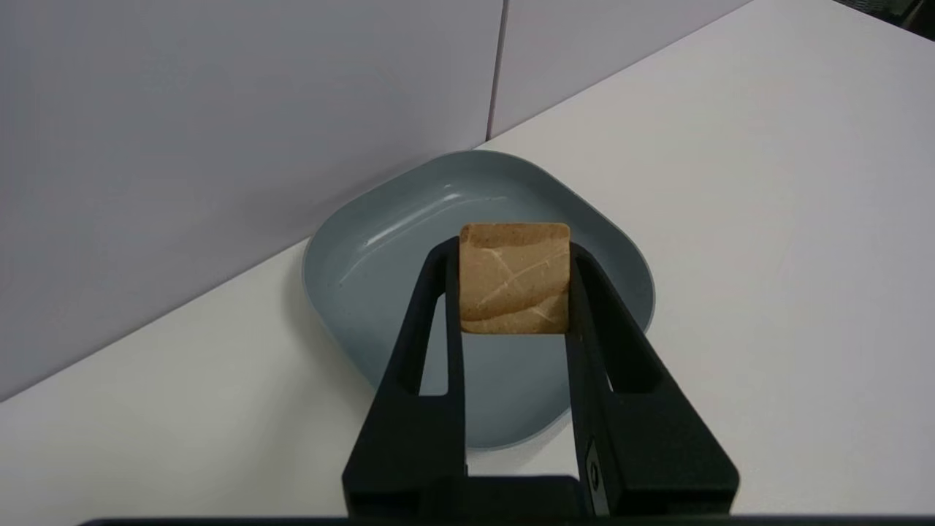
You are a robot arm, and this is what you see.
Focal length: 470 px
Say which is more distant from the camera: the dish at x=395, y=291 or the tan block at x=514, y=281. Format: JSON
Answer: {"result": "dish"}
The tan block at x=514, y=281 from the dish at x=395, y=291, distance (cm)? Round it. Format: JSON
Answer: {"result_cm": 12}
